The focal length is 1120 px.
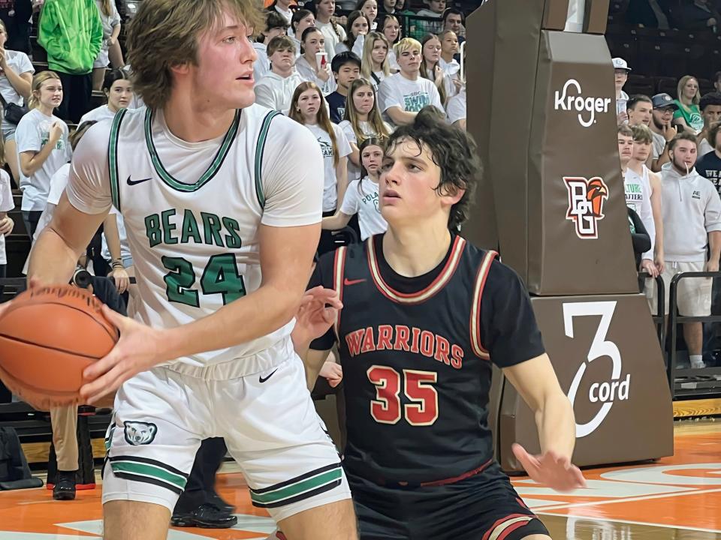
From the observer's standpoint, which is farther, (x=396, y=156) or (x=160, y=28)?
(x=396, y=156)

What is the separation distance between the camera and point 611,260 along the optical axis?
7.14 meters

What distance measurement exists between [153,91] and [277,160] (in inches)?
14.2

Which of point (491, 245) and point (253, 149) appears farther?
point (491, 245)

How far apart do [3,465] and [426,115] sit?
4.07 m

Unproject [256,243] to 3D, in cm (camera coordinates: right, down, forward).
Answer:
(-26, -7, 282)

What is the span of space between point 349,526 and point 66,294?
931mm

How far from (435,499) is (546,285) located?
3863mm

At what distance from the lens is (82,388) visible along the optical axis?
237 cm

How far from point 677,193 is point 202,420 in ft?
25.4

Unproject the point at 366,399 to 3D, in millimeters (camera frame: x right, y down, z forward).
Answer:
(17, 383, 3299)

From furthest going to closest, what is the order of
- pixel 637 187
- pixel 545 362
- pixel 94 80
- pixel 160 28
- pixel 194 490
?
pixel 94 80 > pixel 637 187 > pixel 194 490 > pixel 545 362 > pixel 160 28

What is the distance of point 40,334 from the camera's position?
98.3 inches

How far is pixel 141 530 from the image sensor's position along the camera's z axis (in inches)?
105

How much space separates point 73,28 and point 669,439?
6.16 meters

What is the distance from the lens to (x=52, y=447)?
6500 mm

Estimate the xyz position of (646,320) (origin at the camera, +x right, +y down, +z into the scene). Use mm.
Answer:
(1866, 331, 7289)

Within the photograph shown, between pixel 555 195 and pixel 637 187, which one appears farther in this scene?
pixel 637 187

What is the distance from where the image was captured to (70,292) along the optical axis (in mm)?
2559

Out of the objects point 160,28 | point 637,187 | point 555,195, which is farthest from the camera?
point 637,187

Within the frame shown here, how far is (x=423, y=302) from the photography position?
3332mm

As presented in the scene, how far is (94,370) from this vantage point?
2330 millimetres

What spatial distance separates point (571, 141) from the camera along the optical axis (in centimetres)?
698
